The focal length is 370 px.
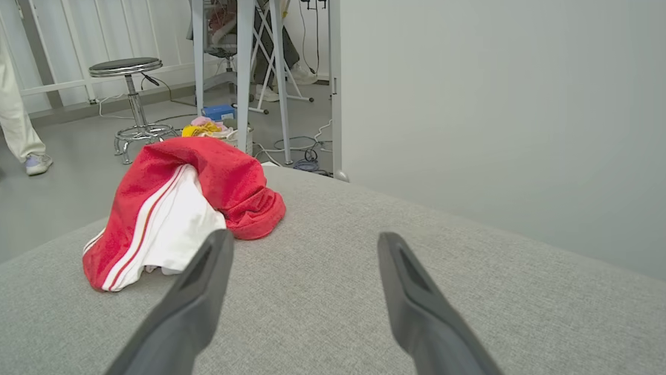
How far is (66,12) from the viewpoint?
226.6cm

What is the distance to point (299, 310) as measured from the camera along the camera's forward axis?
0.950 ft

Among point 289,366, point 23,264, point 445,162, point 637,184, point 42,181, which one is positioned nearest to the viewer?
point 289,366

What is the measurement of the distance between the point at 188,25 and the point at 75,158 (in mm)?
1651

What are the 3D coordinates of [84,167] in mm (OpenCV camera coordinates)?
(-1260, -104, 1720)

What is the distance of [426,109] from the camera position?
2.214 feet

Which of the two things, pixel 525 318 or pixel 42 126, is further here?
pixel 42 126

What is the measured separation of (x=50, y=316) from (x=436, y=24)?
2.117 ft

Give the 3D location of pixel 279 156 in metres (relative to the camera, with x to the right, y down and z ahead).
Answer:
(-0.251, -0.143, 1.688)

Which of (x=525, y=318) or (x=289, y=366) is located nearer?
(x=289, y=366)

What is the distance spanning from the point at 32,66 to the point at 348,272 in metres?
2.948

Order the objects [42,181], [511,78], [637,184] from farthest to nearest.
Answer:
[42,181], [511,78], [637,184]

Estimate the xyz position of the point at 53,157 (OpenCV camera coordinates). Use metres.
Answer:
(-1.588, -0.177, 1.901)

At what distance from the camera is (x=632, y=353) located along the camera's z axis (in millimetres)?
254

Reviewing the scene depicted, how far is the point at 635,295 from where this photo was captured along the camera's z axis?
12.45 inches

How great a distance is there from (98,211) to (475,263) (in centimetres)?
138.9

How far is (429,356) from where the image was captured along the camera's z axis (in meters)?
0.073

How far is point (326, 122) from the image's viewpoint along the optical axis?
2.210 m

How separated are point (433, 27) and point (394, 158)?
24.5 centimetres

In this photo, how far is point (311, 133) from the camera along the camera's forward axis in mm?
2026

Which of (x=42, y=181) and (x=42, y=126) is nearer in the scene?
(x=42, y=181)

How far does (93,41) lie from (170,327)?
10.418 feet

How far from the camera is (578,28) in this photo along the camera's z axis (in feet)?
1.624
